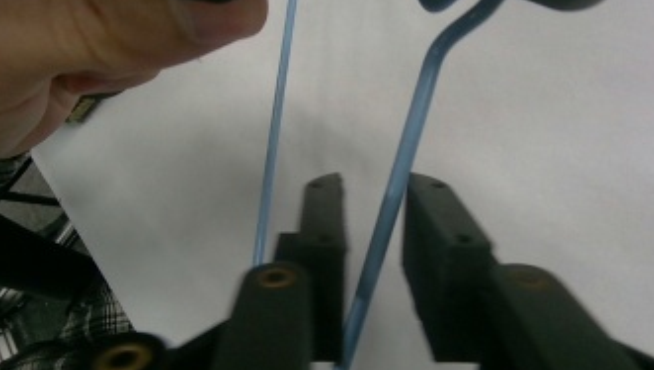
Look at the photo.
(1) What's the distance to the point at (76, 117) from the camera position?
[a] 1178 mm [b] 605 mm [c] 160 mm [d] 311 mm
Solution: d
(2) How far from the camera would you say the point at (192, 117) is?
[a] 1118 mm [b] 272 mm [c] 2270 mm [d] 551 mm
Solution: b
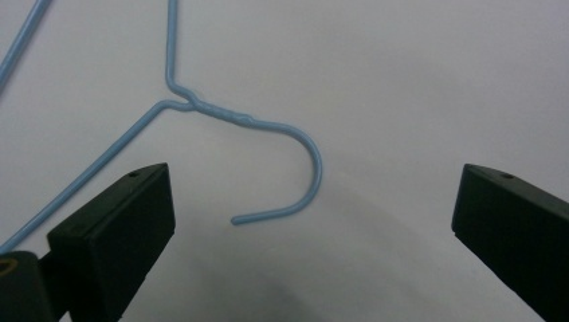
(3) What's the distance to the point at (533, 124) from the camera position?
[a] 156 mm [b] 85 mm
Solution: a
(4) How far from the camera would you say the point at (495, 239) is?
[a] 543 mm [b] 285 mm [c] 78 mm [d] 149 mm
Solution: c
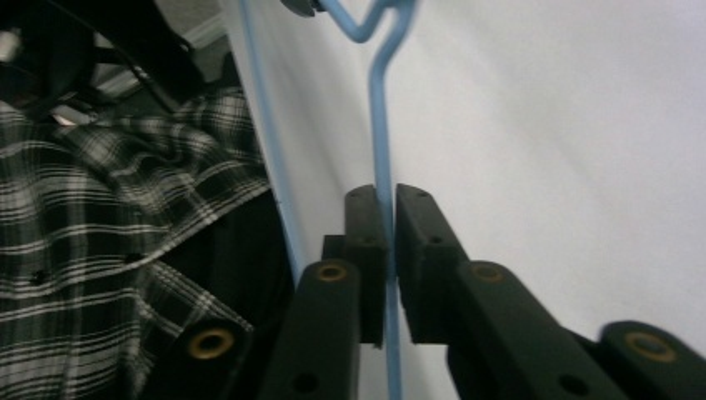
(5) What's the distance to the point at (415, 182) from the camera position?
[a] 113 mm [b] 240 mm
Solution: b
(6) How far from the camera would you say the point at (57, 159) is?
[a] 312 mm [b] 178 mm [c] 549 mm
Solution: a
